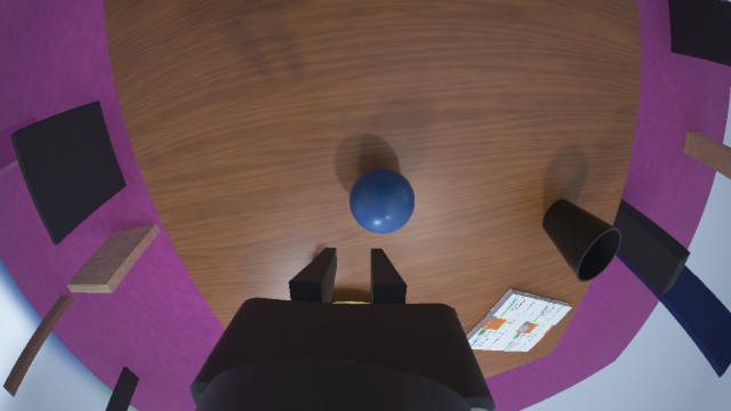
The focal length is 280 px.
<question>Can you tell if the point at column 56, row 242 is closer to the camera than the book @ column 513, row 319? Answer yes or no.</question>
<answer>No</answer>
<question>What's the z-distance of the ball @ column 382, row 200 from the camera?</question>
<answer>9.8 in</answer>
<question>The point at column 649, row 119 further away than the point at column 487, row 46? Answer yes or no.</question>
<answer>Yes</answer>
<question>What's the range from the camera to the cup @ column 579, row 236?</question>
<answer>10.9 in</answer>
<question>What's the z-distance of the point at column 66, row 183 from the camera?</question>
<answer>26.4 in</answer>
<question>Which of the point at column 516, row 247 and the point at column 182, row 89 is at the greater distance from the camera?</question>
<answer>The point at column 516, row 247</answer>
